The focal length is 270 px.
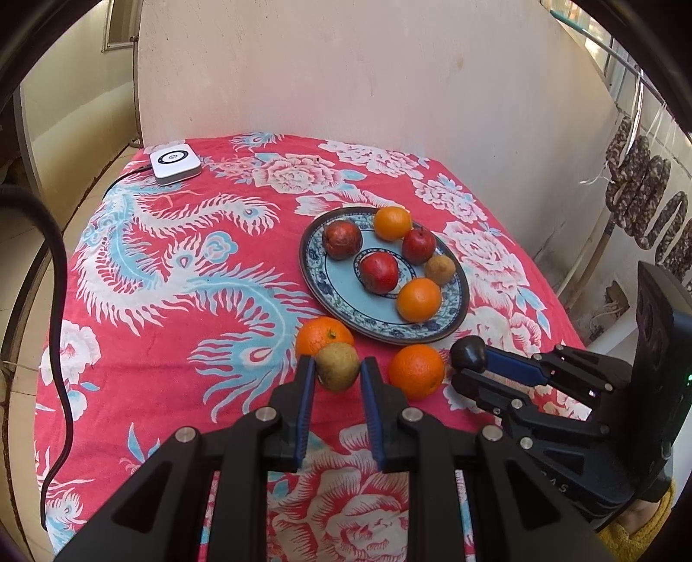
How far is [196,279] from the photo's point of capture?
0.181m

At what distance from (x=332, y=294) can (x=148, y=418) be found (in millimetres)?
151

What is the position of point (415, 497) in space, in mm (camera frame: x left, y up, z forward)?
(-20, -51, 50)

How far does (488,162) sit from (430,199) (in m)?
0.330

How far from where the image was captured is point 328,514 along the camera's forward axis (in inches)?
4.19

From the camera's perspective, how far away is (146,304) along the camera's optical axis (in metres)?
0.158

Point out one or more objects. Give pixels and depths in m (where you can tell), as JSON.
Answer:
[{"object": "orange", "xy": [325, 337]}, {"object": "blue-patterned plate", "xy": [320, 281], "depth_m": 0.195}, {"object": "brown-green fruit", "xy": [338, 366], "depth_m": 0.118}, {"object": "dark plum", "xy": [469, 352], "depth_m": 0.151}]

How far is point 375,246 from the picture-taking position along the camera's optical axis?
0.239 m

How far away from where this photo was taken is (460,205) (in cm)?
35.7

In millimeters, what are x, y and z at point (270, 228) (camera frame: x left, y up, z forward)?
(59, 62, 231)

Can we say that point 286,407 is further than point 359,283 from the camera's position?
No

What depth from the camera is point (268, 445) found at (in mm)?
70

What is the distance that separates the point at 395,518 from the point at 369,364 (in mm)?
99

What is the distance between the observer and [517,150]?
47.0cm

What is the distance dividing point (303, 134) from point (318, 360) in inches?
15.53

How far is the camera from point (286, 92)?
31.1cm

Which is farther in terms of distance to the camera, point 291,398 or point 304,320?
point 304,320
